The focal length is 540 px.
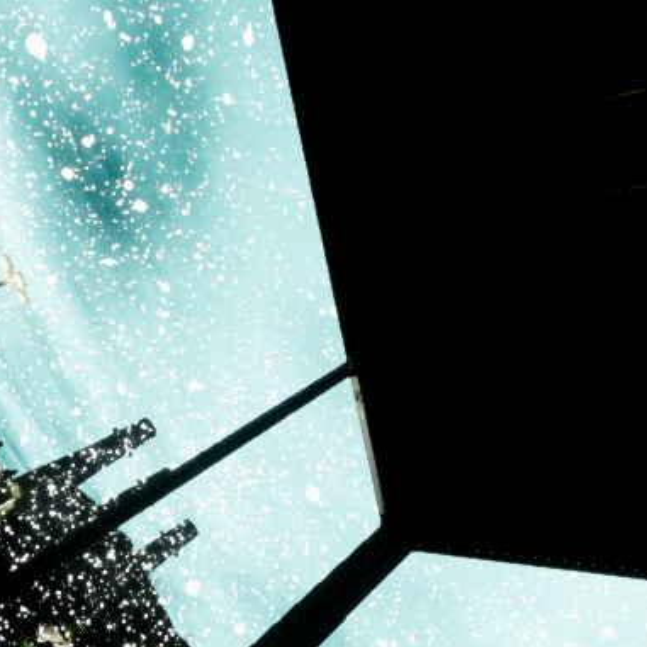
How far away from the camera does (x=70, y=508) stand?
223 feet

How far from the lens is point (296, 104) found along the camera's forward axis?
3822 mm

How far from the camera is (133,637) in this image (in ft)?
197

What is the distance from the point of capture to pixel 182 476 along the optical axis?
688 centimetres

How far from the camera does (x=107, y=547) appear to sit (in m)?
58.6

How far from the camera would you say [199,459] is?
23.2 ft

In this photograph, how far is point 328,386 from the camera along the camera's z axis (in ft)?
28.3

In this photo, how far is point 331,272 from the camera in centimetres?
417

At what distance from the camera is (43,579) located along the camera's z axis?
5551 centimetres
